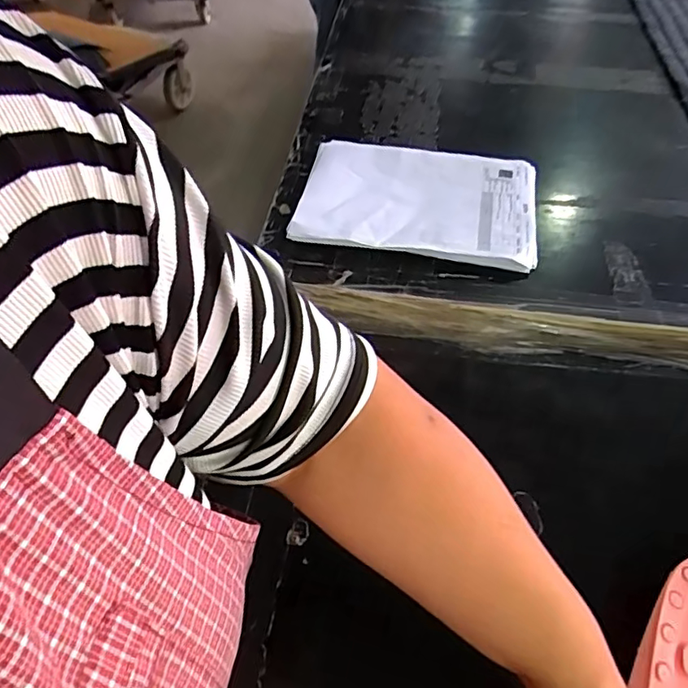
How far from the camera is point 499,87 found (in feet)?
3.042

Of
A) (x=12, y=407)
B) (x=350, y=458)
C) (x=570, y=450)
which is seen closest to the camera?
(x=12, y=407)

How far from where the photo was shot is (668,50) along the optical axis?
3.402 feet

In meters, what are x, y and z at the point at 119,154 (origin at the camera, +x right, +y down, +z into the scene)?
(-0.078, -0.066, 0.191)

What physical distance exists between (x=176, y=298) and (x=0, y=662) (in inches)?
4.85

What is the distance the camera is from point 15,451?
0.158 meters

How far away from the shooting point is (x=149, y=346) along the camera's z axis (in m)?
0.206

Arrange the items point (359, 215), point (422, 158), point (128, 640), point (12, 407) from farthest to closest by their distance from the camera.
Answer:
point (422, 158)
point (359, 215)
point (128, 640)
point (12, 407)

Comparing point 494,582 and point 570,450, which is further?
point 570,450

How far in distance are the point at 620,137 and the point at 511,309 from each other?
0.403m

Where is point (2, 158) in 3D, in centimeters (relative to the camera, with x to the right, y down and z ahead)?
(-9.5, -5.2, 15.4)

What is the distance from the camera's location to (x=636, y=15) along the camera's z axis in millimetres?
1044

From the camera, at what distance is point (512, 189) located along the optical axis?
725mm

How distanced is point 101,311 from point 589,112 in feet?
2.901

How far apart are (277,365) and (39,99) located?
142mm

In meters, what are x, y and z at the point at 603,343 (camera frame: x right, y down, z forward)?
(0.279, 0.000, 0.592)

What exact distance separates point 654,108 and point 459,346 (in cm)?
58.7

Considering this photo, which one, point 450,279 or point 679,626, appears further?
point 450,279

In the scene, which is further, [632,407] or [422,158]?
[422,158]

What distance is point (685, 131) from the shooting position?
0.824 m

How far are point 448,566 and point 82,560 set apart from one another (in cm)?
20.4

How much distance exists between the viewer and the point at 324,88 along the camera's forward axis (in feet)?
3.068

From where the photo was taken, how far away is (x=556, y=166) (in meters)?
0.773
